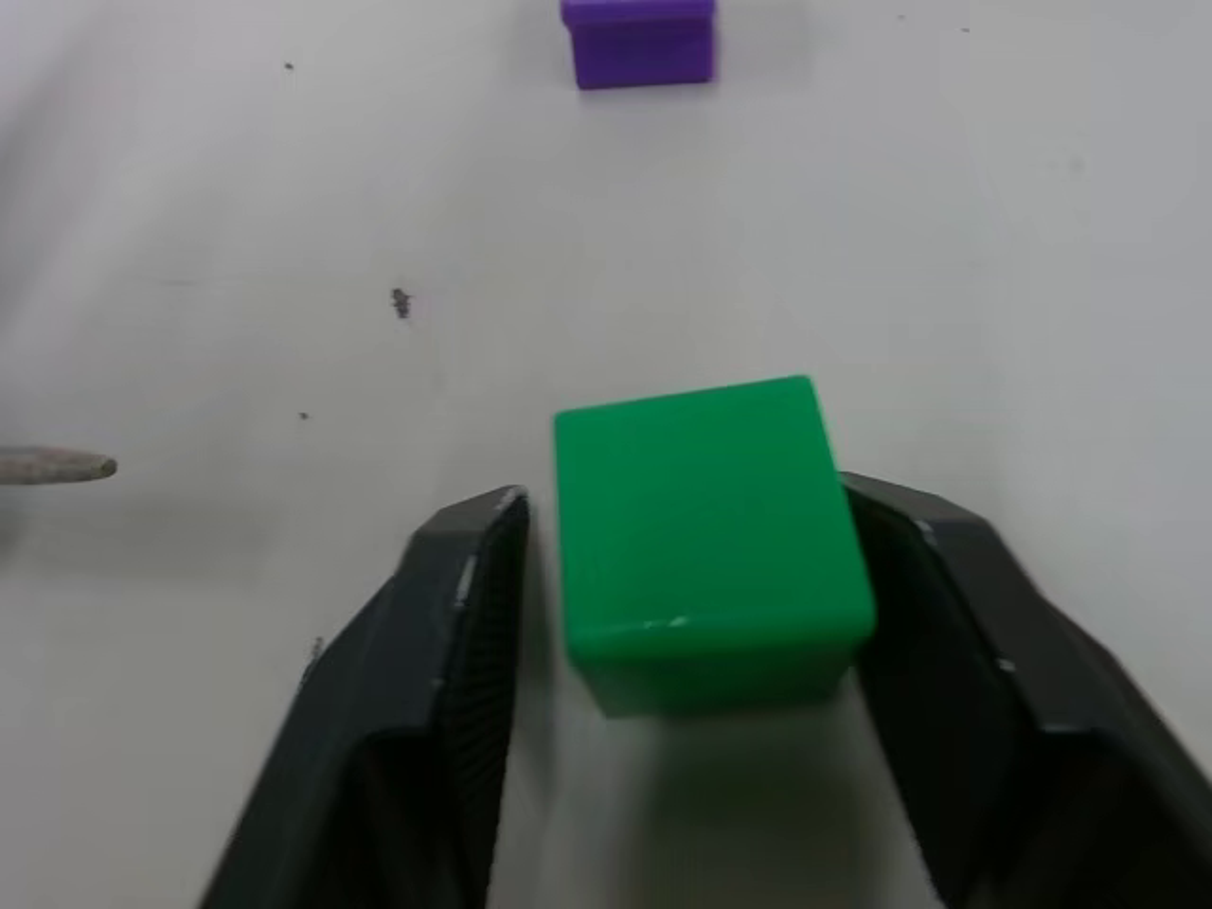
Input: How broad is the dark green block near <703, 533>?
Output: Approx. 29mm
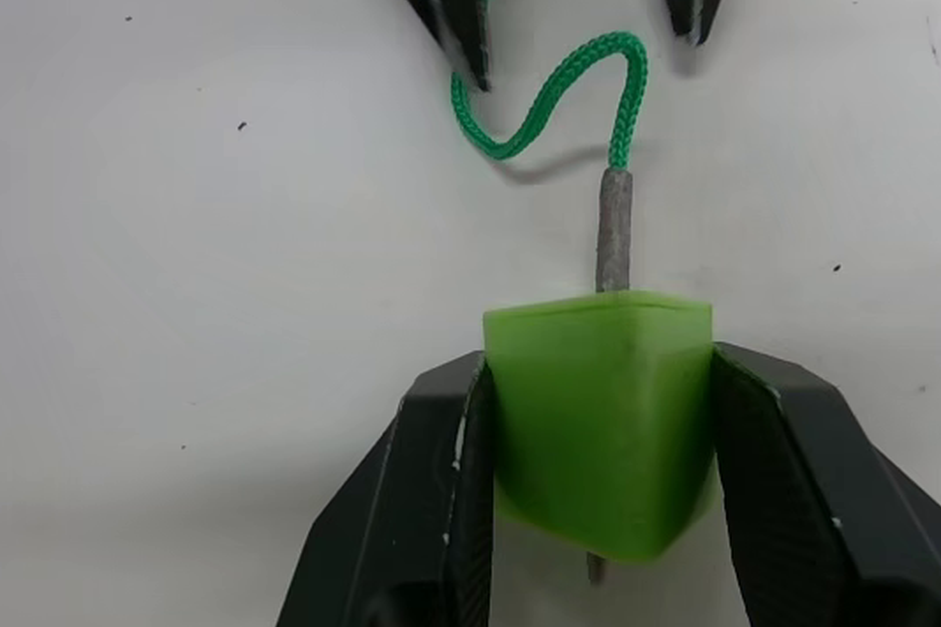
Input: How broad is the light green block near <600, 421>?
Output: Approx. 28mm
